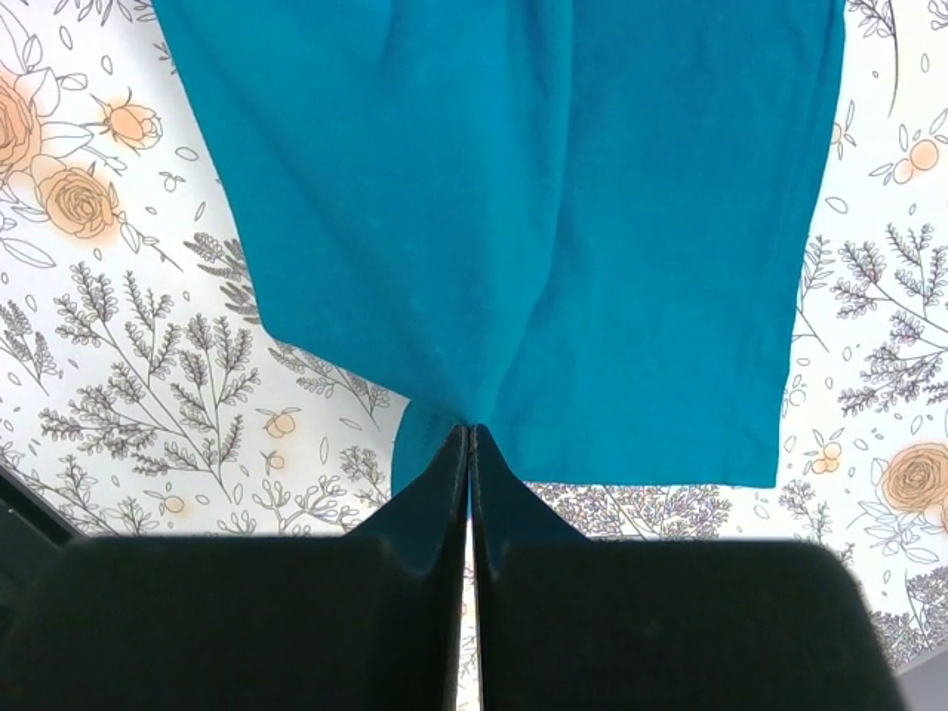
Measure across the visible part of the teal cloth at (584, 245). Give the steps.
True span ≈ 23.4 cm
Edges: (243, 245), (803, 245)
Apparent span = 803 - 243 = 560 px
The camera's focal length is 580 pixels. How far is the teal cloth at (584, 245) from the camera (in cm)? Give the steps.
Distance = focal length · true span / apparent span = 580 · 23.4 / 560 = 24.2 cm
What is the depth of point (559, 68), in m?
0.21
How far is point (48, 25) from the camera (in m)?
0.21
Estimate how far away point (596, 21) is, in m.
0.21
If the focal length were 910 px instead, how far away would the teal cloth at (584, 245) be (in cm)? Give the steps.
Distance = focal length · true span / apparent span = 910 · 23.4 / 560 = 38.0 cm
